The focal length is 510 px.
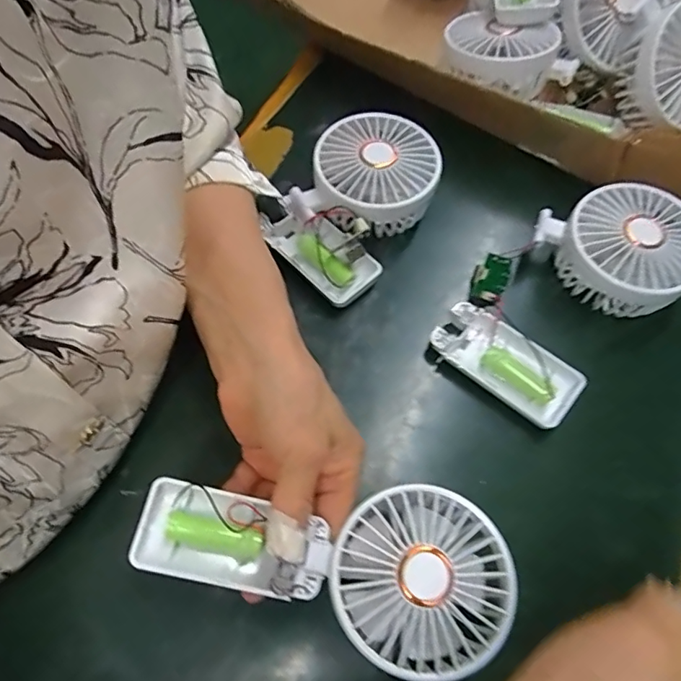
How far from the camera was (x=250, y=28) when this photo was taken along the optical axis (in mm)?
452

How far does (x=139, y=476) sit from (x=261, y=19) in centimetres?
38.5

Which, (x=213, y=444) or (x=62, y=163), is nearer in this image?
(x=62, y=163)

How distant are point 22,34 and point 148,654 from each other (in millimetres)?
282

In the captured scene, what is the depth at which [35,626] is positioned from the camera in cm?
26.0

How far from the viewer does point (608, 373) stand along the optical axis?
1.087 feet

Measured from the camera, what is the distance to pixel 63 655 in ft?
0.830

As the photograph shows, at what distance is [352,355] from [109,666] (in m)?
0.230

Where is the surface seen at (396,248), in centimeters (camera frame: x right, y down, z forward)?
(4.1, -6.8, 39.2)

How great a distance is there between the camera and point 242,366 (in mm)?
258

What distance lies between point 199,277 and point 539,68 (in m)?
0.317

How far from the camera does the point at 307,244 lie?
367mm

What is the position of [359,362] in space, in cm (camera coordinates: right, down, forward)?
(1.2, 1.6, 34.3)

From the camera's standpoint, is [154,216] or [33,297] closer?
[33,297]

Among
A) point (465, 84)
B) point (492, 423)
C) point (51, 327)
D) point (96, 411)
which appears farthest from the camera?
point (465, 84)

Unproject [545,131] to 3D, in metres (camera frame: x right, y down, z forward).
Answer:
(0.147, -0.149, 0.389)

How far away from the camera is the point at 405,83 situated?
17.09 inches

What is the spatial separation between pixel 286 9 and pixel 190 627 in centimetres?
46.7

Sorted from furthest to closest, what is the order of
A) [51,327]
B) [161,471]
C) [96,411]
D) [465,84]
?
[465,84], [161,471], [96,411], [51,327]

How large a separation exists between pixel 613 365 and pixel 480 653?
0.669ft

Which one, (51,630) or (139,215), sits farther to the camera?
(51,630)

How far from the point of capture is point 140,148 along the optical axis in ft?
0.738

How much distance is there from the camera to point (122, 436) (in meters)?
0.274
